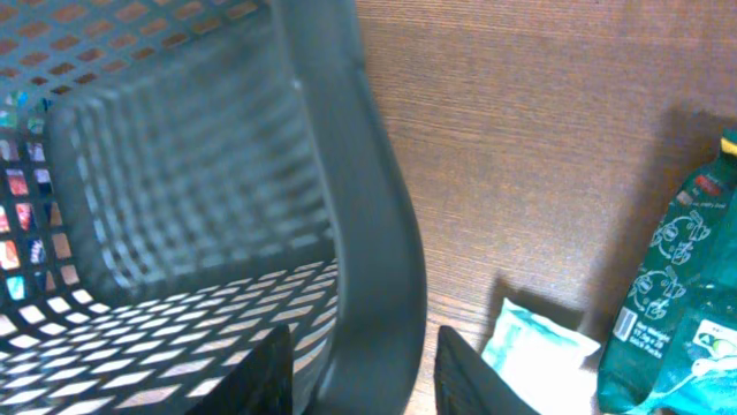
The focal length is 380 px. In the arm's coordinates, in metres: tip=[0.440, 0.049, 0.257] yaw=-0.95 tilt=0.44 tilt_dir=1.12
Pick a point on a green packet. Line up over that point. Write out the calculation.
Green packet: at (669, 359)
Where the gripper would land: (428, 231)
Gap right in the picture ≈ 0.171 m
Gap up in the picture ≈ -0.076 m
Picture right, in the arm's axes = (cos(yaw), sin(yaw)) = (cos(-0.95), sin(-0.95)) = (0.582, -0.813)
Picture up, in the arm's axes = (-sin(yaw), cos(yaw)) = (0.813, 0.582)
Move = gap right * picture right + gap up * picture up = 0.171 * (0.582, -0.813) + (-0.076) * (0.813, 0.582) = (0.038, -0.183) m
New position = tip + move = (0.440, 0.049) + (0.038, -0.183) = (0.478, -0.134) m
Length of the move = sqrt(0.038^2 + (-0.183)^2) = 0.187 m
Lined up before the move (within 0.02 m)? 0.187 >= 0.02, so no
